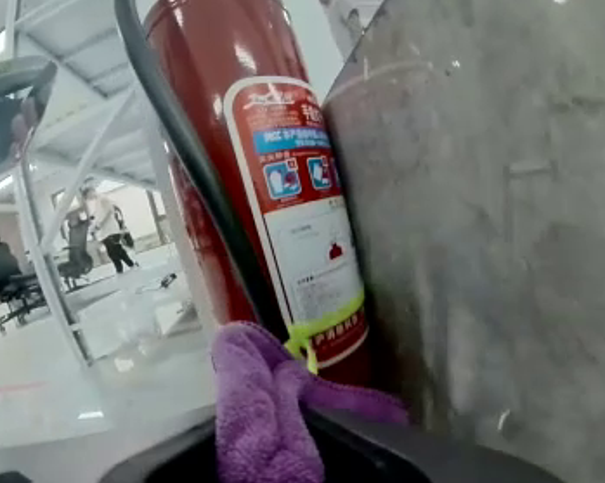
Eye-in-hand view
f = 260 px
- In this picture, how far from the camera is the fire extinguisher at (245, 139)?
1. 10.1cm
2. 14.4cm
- 2
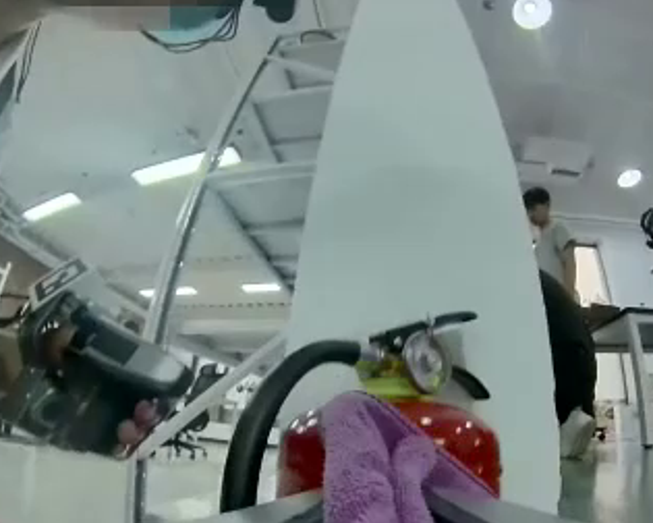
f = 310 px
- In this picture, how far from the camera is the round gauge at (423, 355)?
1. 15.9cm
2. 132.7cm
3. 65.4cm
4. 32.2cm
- 1
